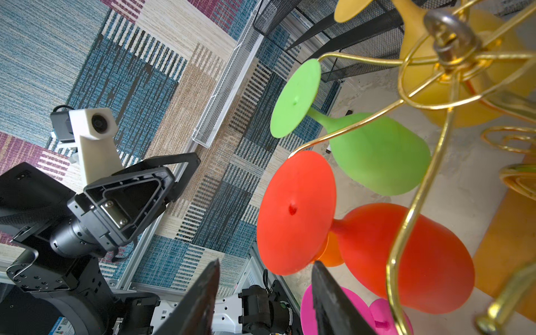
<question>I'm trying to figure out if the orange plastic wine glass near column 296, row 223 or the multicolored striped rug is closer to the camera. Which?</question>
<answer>orange plastic wine glass</answer>
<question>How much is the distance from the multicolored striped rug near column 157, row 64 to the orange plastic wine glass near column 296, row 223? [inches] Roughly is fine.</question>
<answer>26</answer>
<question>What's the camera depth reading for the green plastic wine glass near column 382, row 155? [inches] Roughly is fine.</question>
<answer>8</answer>
